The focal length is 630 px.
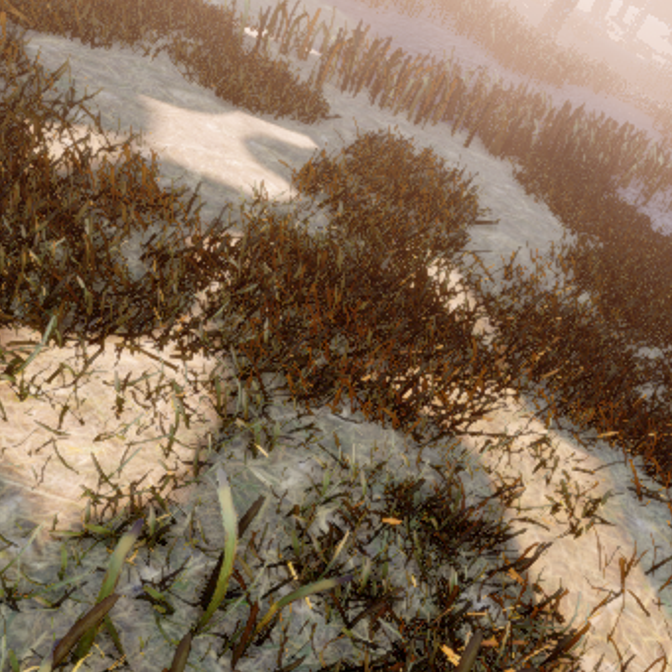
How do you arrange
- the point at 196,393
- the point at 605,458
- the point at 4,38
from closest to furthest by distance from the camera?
1. the point at 196,393
2. the point at 605,458
3. the point at 4,38

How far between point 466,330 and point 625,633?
11.2 feet

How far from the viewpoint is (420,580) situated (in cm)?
406

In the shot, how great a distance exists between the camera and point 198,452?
161 inches

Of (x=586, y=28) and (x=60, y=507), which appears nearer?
(x=60, y=507)

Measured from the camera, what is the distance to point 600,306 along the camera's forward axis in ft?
29.8

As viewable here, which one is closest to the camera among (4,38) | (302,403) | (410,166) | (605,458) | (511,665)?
(511,665)

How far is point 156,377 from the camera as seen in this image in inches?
192

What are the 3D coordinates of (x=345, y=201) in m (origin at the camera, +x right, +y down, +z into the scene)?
(0.18, -1.70, 8.46)

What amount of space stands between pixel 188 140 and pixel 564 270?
585 cm

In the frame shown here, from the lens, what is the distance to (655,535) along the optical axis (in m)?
5.38

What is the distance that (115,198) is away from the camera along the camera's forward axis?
6.59 m

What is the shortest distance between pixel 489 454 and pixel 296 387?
1.87m

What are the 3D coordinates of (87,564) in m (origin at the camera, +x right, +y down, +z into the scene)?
(-1.33, 1.26, 3.49)

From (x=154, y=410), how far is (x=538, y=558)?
10.0 ft

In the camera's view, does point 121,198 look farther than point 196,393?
Yes

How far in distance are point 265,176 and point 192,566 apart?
5967mm

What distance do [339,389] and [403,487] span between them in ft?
3.00

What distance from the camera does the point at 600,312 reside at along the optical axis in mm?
8707

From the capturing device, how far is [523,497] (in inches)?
204

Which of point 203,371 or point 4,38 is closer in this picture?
point 203,371

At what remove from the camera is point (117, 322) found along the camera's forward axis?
512cm

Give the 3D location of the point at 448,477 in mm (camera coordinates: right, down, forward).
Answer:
(897, 1126, 4800)
